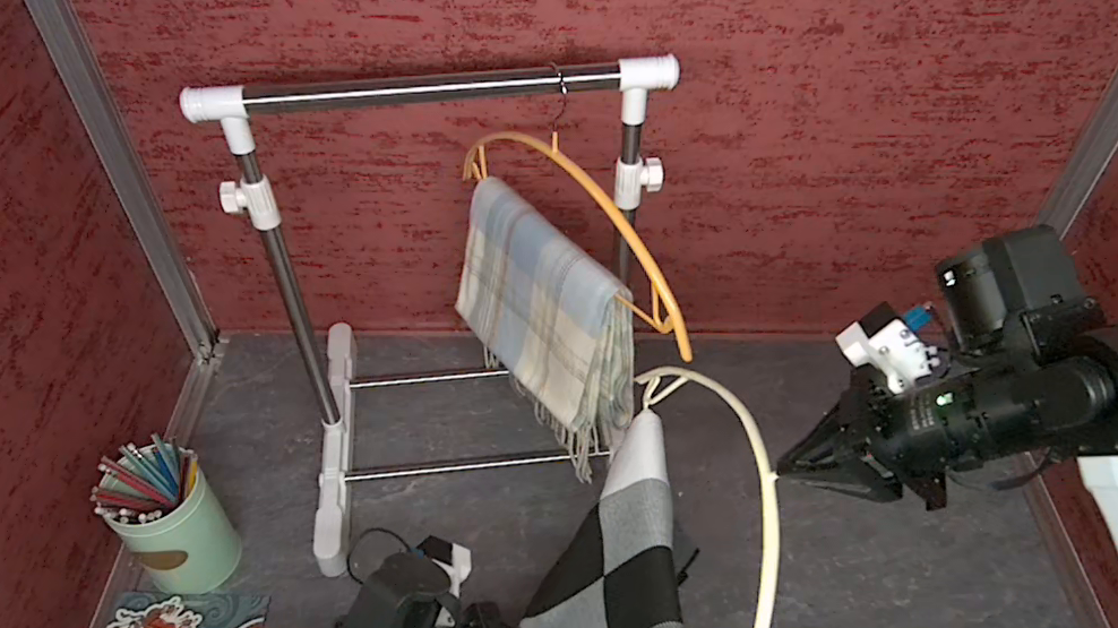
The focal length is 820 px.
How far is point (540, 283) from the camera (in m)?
0.896
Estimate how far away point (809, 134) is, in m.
1.007
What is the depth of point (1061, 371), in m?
0.415
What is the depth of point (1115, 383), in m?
0.399
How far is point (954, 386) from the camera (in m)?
0.512
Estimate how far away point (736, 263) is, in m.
1.174
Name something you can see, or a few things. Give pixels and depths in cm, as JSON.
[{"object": "blue plaid fringed scarf", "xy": [536, 306], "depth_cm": 92.0}, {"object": "white and steel clothes rack", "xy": [326, 364], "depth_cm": 115.3}]
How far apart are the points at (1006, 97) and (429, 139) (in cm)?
69.4
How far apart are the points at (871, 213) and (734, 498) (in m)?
0.427
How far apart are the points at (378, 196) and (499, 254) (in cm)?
25.0
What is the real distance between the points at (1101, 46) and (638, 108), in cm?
57.8
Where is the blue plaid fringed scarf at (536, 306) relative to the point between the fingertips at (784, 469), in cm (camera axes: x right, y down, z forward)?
-19.6, -16.3, 29.7
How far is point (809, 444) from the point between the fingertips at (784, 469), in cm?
3.1
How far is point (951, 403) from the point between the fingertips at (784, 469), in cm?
14.4
